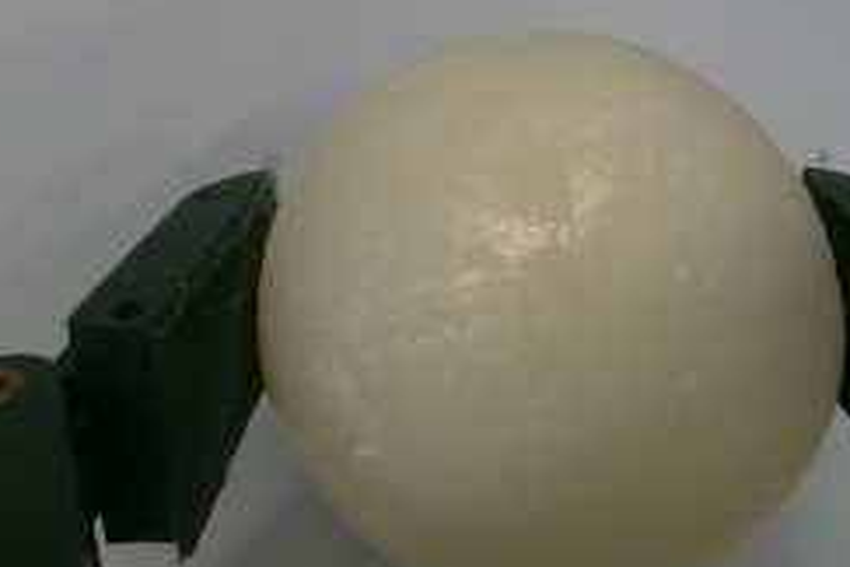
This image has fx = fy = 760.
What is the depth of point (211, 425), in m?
0.07
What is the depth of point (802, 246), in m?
0.08
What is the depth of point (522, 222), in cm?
7.5
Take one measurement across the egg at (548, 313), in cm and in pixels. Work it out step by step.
Real size ≈ 6.2 cm
Edges: (260, 313), (841, 313)
Apparent size = 841 − 260 = 581 px
